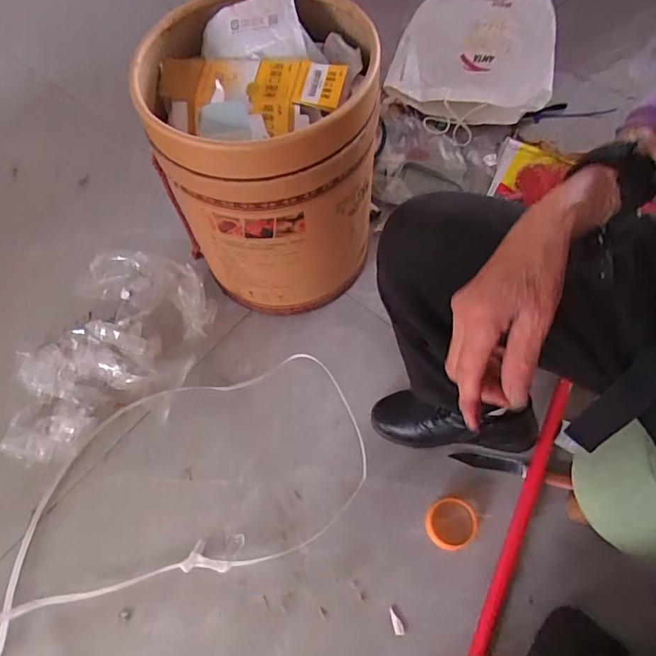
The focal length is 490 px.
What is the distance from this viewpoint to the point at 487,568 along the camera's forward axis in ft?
2.390

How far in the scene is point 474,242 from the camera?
401 millimetres

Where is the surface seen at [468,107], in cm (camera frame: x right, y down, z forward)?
(30.6, -48.3, 107.1)

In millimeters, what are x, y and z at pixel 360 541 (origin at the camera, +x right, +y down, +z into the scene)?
(49, 319, 746)

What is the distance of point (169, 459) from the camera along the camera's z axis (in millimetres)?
801

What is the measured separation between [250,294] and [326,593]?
476 mm

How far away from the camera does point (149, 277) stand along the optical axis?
0.942m

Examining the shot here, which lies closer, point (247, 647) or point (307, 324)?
point (247, 647)

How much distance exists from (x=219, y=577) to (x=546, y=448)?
1.724ft

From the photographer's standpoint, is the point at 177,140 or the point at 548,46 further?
the point at 548,46

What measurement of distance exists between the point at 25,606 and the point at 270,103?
77.3 centimetres

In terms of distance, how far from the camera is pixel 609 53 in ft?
4.519

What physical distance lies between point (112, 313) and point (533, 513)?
2.596 ft

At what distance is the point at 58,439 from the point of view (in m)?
0.792

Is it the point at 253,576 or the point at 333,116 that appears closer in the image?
the point at 333,116

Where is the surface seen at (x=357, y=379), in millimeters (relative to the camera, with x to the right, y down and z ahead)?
(50, 87, 846)

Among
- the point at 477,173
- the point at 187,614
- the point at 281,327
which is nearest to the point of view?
the point at 187,614

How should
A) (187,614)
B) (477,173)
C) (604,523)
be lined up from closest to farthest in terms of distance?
(604,523)
(187,614)
(477,173)

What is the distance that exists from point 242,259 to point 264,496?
1.224 ft

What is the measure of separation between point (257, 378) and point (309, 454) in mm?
156

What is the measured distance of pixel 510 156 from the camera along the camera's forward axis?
1043 mm

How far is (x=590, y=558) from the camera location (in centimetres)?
73.6

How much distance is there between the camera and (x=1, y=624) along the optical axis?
0.696 m
